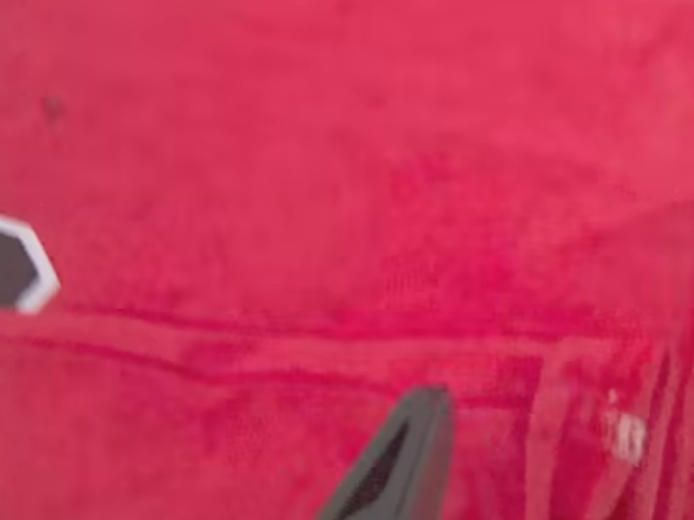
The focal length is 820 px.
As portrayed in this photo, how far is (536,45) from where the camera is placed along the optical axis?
18.6cm

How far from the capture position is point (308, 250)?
17.9cm

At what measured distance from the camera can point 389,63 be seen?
193mm

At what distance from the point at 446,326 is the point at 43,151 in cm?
9.7

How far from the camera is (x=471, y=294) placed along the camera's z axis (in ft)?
0.55

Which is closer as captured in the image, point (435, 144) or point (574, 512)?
point (574, 512)

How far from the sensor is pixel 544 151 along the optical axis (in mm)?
174

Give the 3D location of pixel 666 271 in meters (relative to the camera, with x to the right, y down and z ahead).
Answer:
(0.063, 0.002, 0.155)

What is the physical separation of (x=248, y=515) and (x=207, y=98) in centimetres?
9.2

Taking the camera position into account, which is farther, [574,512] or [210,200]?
[210,200]

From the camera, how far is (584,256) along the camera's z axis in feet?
0.53

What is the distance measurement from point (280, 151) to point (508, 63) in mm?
54

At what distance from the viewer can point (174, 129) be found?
0.644 ft

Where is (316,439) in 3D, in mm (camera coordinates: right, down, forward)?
(-5, 33, 158)

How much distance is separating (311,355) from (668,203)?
0.256 feet

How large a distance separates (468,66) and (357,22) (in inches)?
1.14

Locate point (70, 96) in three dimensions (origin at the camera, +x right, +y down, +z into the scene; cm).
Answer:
(-5.9, -3.6, 20.5)

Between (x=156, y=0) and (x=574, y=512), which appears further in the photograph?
(x=156, y=0)

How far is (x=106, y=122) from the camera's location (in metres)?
0.20

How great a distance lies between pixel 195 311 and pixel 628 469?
0.09 m

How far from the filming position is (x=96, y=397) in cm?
17.2
